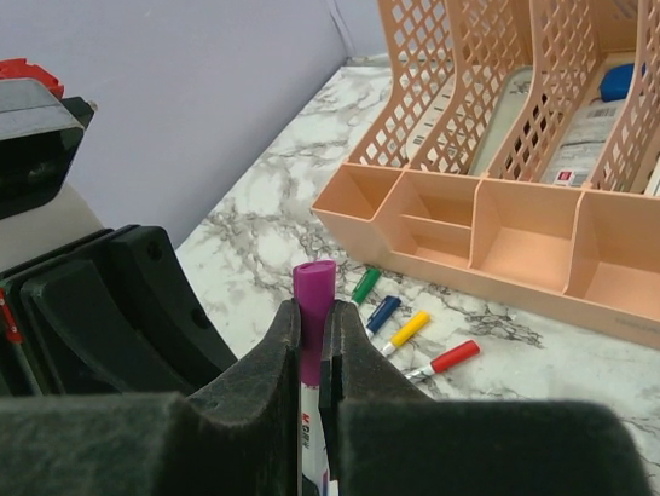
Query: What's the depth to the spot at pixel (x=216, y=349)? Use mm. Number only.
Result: 190
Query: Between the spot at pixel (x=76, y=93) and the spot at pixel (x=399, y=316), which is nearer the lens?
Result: spot at pixel (x=399, y=316)
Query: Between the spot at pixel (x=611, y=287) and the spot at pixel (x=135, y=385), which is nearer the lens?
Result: spot at pixel (x=135, y=385)
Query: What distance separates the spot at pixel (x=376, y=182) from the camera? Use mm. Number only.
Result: 485
